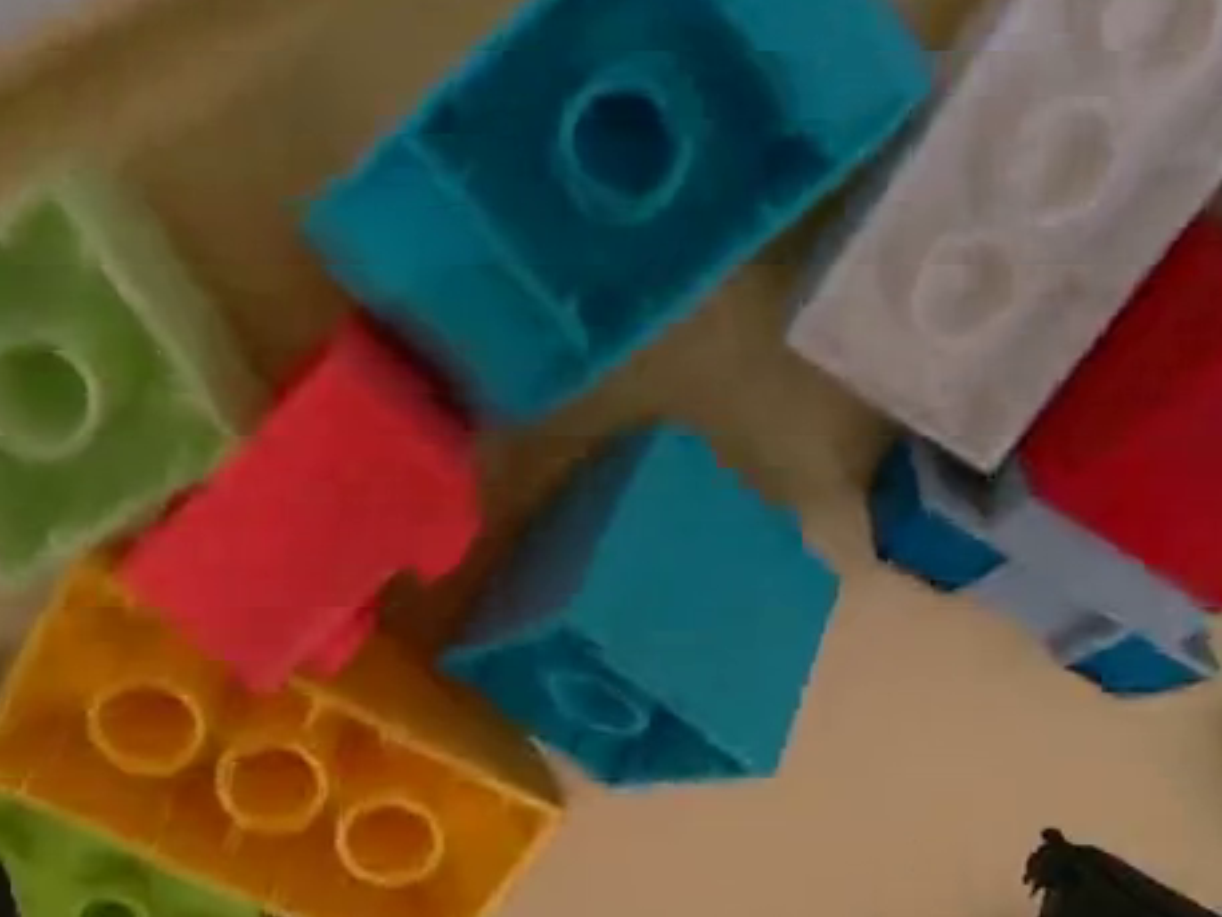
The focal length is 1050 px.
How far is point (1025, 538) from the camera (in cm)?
12.3
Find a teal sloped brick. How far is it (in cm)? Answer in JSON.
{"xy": [651, 608], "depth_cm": 11.4}
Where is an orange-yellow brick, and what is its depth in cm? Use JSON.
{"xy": [274, 795], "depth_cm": 12.7}
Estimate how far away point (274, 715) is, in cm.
12.5
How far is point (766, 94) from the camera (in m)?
0.102
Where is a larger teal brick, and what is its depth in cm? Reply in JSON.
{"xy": [619, 140], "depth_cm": 10.4}
